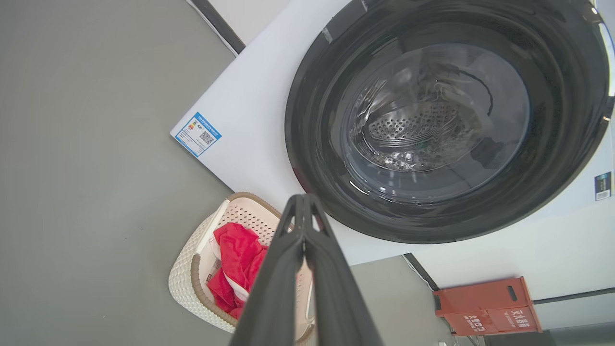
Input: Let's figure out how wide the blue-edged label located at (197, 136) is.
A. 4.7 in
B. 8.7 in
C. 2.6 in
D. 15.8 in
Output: C
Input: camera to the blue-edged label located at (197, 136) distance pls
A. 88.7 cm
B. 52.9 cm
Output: B
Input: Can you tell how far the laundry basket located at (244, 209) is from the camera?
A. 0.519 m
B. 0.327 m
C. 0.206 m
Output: A
